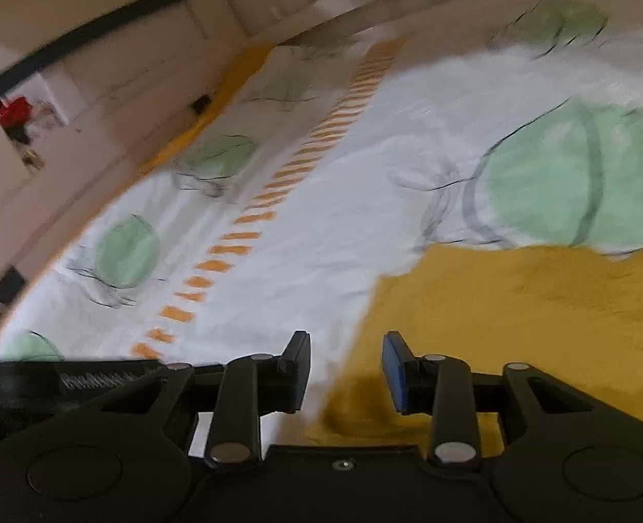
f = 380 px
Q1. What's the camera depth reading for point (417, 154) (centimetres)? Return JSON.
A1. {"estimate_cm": 46.6}

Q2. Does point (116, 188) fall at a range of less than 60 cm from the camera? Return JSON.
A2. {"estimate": false}

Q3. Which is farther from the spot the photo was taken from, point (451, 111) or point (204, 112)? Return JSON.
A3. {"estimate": "point (204, 112)"}

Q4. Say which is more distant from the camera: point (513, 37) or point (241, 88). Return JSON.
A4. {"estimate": "point (241, 88)"}

